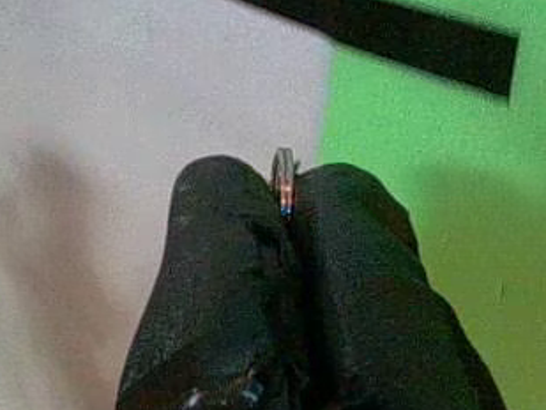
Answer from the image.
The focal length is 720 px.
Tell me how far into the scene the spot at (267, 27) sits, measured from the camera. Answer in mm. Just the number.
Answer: 219
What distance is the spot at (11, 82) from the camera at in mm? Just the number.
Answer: 347
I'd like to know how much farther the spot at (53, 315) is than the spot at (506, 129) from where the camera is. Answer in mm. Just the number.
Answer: 246
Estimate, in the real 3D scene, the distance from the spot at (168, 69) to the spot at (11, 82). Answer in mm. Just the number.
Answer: 128
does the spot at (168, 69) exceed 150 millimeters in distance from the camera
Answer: Yes
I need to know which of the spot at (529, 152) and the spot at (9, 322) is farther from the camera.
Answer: spot at (9, 322)
